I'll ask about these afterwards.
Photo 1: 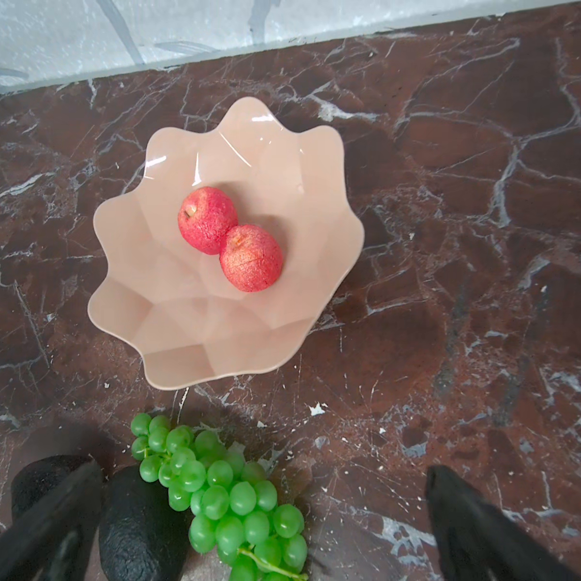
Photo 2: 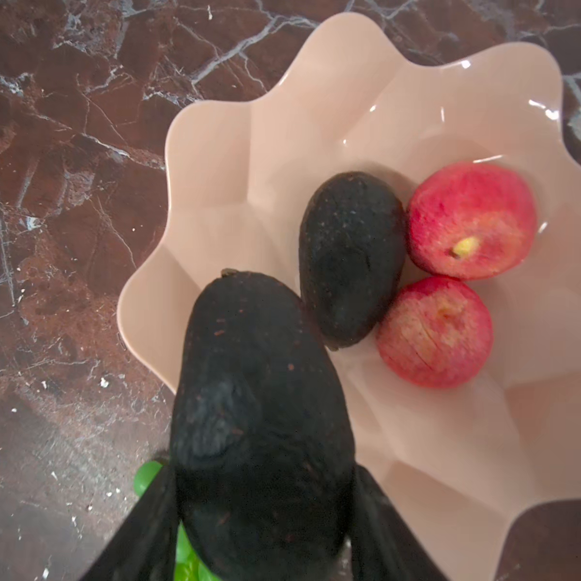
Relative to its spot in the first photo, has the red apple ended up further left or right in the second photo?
right
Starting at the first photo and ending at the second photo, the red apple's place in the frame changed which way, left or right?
right
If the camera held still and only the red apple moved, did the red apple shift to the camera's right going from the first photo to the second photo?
yes
